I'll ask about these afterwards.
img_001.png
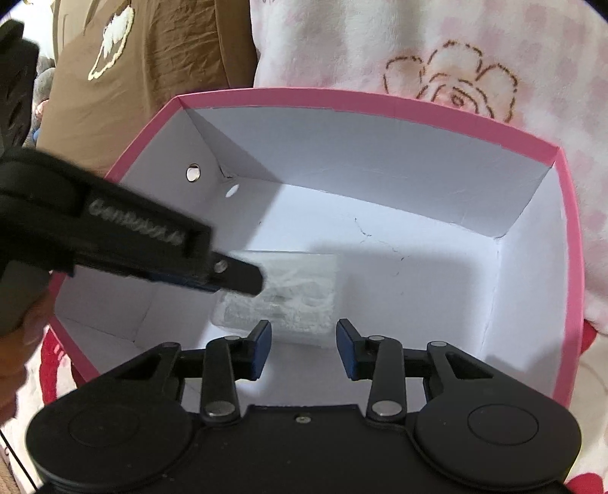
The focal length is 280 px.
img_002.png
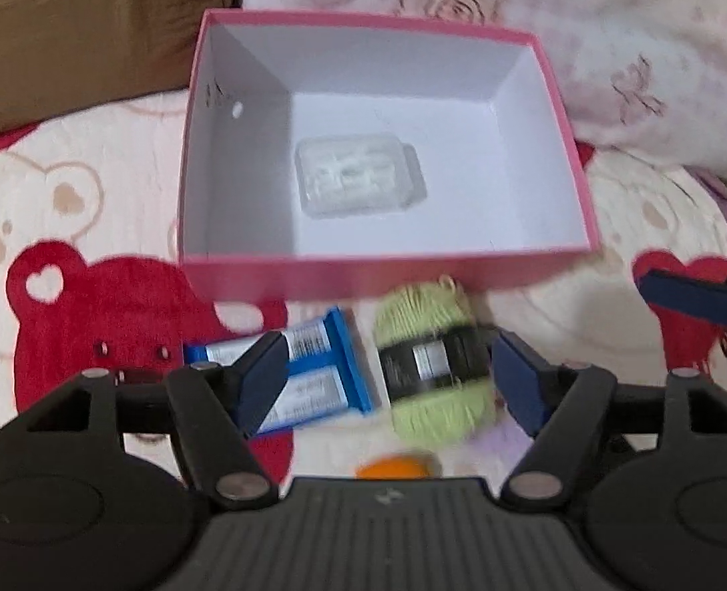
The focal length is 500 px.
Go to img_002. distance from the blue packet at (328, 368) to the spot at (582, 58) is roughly three hundred sixty-four millimetres
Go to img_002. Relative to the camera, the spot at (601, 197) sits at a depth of four hundred sixty-seven millimetres.
